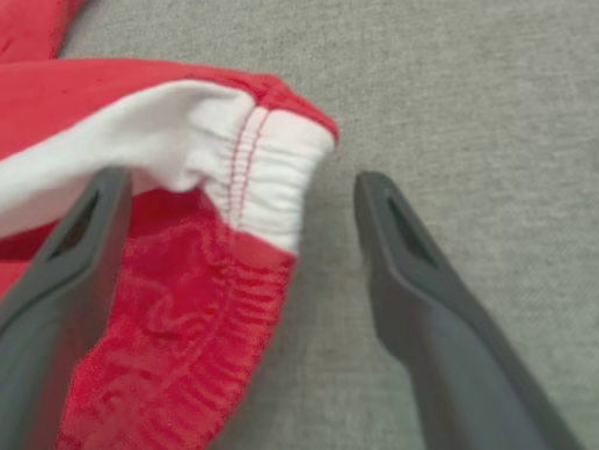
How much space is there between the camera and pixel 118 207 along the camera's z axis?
0.09 metres

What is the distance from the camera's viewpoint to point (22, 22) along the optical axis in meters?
0.20

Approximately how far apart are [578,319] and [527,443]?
5.2 centimetres

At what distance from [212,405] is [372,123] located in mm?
78

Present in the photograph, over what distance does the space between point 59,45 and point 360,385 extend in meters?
0.17

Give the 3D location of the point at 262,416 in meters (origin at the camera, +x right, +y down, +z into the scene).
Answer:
(-0.007, 0.037, 0.115)

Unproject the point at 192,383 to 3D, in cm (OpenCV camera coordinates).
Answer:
(-2.1, 3.0, 11.3)

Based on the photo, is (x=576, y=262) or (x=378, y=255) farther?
(x=576, y=262)

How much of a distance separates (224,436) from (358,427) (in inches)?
1.03

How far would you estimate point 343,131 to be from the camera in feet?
0.48

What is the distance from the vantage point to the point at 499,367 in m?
0.07

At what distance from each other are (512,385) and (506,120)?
8.3 centimetres

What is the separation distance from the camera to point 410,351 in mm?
83

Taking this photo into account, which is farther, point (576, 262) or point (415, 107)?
point (415, 107)

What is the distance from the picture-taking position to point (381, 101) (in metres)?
0.15

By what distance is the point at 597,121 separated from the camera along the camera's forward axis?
131 mm

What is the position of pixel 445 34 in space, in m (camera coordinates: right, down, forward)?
(0.041, -0.054, 0.158)

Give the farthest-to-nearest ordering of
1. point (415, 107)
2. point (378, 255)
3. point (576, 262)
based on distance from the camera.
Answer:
point (415, 107) → point (576, 262) → point (378, 255)

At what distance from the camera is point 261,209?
110 millimetres

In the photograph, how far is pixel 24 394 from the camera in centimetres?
6.7

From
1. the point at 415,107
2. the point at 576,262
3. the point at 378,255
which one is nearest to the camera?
the point at 378,255

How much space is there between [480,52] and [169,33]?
0.348 ft
